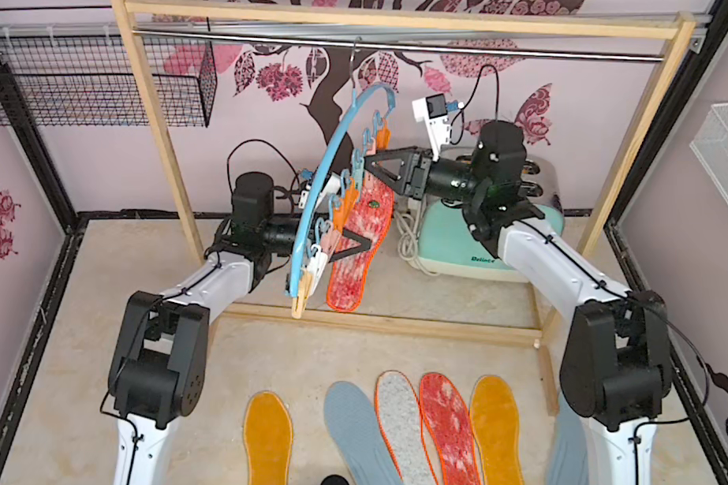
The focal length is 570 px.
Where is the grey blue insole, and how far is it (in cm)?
(349, 408), 95.4 cm
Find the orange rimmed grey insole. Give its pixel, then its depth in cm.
(396, 399), 95.6 cm
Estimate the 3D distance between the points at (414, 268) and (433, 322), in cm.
11.9
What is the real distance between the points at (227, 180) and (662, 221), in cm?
94.3
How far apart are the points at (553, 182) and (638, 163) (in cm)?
21.1
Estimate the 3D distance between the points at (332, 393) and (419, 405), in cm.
14.7
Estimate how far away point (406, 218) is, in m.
1.131
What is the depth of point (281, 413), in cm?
94.4
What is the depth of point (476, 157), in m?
0.773
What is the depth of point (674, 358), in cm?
106.8
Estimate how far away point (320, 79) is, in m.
1.046
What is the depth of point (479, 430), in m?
0.928
